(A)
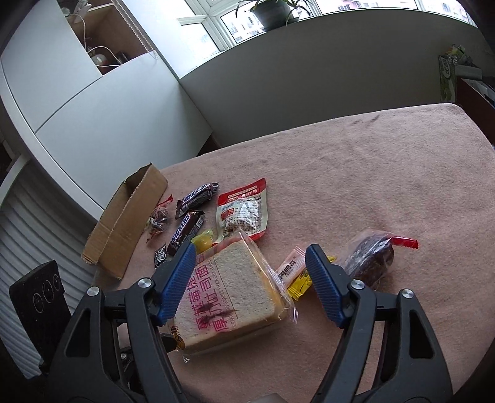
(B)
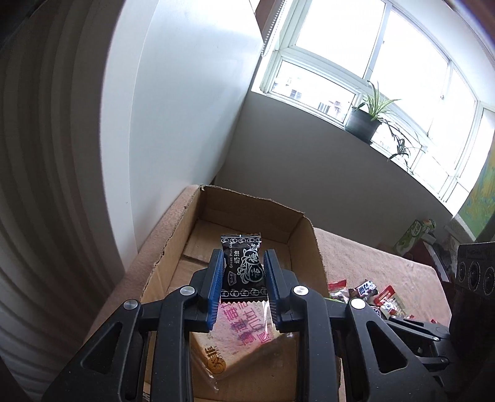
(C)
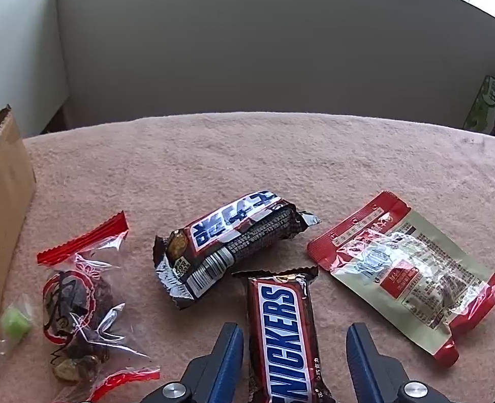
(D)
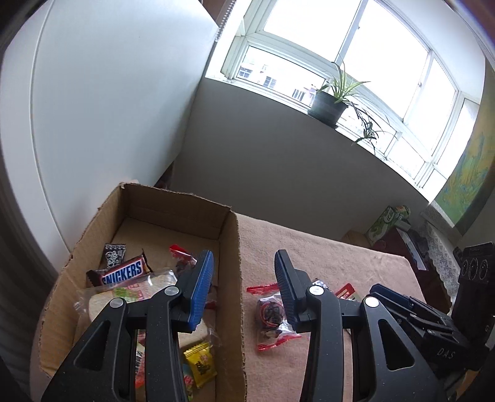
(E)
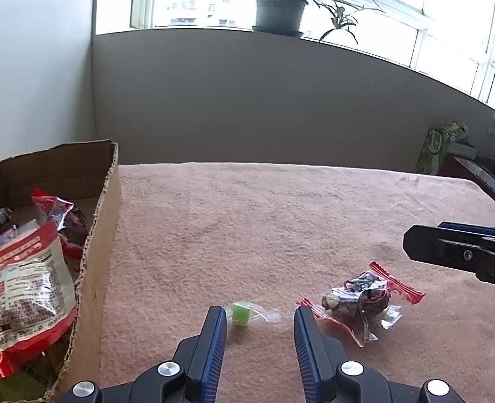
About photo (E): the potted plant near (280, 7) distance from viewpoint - 25 inches
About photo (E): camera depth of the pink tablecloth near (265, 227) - 11 inches
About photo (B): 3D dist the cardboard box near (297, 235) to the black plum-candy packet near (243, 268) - 7 inches
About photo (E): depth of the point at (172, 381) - 3 inches
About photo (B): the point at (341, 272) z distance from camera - 11 inches
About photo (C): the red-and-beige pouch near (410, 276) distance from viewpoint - 5 inches
